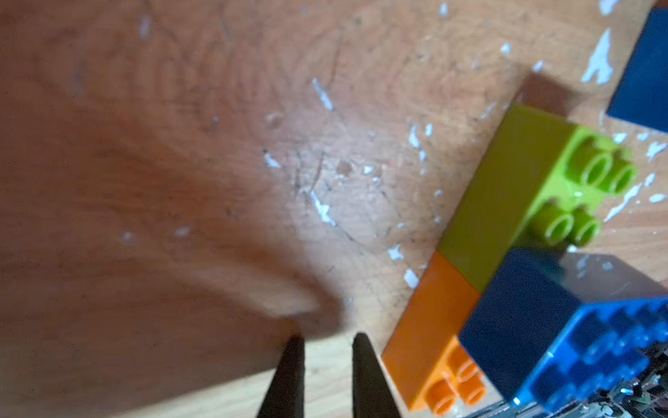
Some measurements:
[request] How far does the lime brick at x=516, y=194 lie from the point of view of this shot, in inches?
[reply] The depth of the lime brick at x=516, y=194 is 3in.
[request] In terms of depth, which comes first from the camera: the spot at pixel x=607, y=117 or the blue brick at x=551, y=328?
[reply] Between the spot at pixel x=607, y=117 and the blue brick at x=551, y=328, the one closer to the camera is the blue brick at x=551, y=328.
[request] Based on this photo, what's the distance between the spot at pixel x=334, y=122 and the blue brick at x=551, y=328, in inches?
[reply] The 3D distance between the spot at pixel x=334, y=122 and the blue brick at x=551, y=328 comes to 3in.
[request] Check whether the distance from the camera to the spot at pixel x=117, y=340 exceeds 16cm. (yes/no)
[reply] no
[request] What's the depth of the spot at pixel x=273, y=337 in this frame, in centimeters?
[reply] The spot at pixel x=273, y=337 has a depth from the camera of 10cm.
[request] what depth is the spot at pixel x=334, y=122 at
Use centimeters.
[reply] Measured from the camera, the spot at pixel x=334, y=122 is 7cm away.
